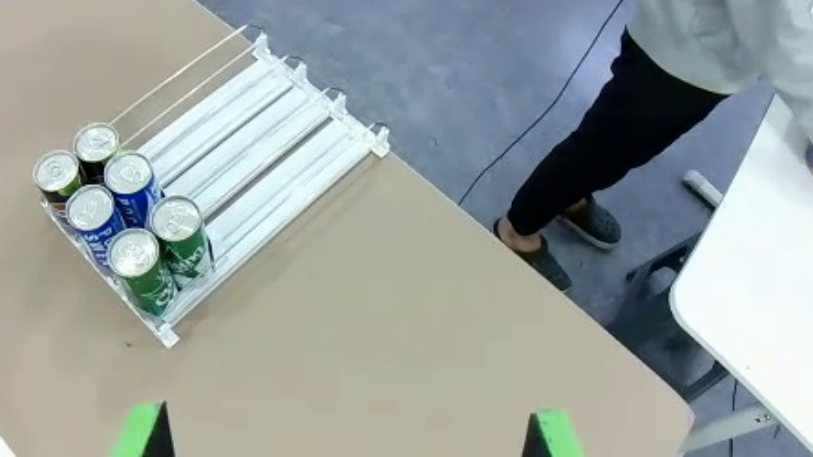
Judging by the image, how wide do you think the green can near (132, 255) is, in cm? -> Around 4.5 centimeters
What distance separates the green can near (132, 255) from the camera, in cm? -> Around 61.7 centimeters
